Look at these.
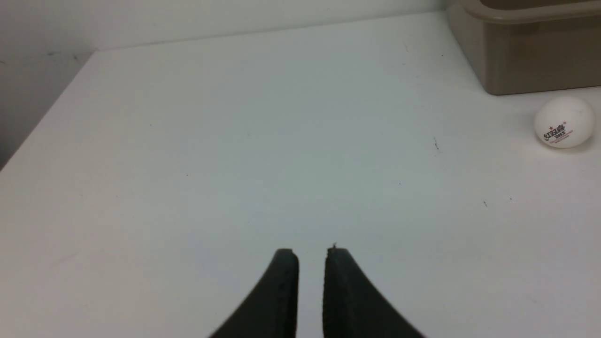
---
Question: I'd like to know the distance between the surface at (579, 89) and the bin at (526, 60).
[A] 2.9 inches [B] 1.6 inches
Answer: A

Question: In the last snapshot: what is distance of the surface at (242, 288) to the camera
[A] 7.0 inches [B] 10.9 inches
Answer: B

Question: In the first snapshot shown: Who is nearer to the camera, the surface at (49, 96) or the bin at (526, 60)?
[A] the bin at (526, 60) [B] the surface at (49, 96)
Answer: A

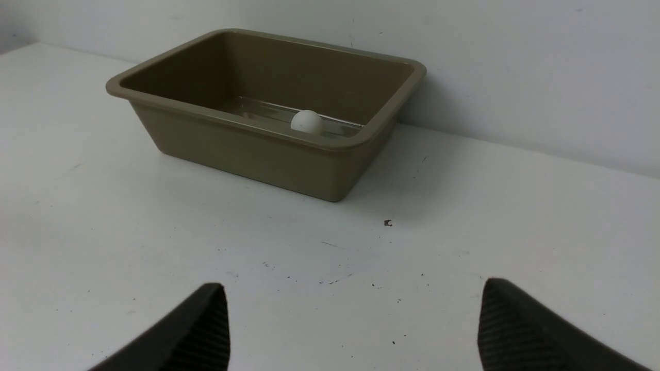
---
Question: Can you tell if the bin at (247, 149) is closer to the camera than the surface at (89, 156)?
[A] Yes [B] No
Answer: A

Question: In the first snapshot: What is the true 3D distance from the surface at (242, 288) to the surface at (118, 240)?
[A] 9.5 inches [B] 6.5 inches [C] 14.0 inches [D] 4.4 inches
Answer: D

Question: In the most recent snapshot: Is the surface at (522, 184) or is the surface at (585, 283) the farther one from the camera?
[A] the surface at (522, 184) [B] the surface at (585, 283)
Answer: A

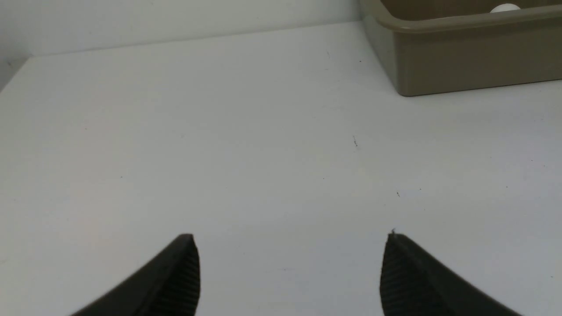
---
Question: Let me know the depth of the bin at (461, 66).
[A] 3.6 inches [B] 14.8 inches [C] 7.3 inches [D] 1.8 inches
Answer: B

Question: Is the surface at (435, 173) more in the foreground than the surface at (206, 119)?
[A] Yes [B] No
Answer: A

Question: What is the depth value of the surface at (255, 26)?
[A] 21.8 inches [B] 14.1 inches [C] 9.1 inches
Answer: A

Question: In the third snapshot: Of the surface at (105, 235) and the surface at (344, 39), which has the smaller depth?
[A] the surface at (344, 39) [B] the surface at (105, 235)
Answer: B

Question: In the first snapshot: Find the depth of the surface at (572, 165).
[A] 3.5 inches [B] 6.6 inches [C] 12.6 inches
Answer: C

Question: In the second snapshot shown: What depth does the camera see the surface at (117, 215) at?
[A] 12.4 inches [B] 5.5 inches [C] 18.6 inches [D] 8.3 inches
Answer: C

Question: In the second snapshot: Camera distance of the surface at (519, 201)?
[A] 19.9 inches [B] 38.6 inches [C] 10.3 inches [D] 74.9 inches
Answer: A

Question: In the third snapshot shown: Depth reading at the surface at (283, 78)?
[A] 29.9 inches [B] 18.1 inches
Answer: B

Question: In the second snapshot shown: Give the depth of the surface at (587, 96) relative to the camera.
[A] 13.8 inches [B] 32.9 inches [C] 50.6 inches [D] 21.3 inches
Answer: D

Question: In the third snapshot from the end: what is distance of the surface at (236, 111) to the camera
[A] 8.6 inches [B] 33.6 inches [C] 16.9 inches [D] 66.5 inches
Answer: C

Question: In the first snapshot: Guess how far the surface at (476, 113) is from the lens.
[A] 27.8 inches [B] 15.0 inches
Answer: B

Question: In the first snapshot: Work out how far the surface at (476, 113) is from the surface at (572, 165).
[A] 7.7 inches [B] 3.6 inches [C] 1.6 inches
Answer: B

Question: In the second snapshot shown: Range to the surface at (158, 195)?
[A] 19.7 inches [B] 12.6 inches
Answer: A

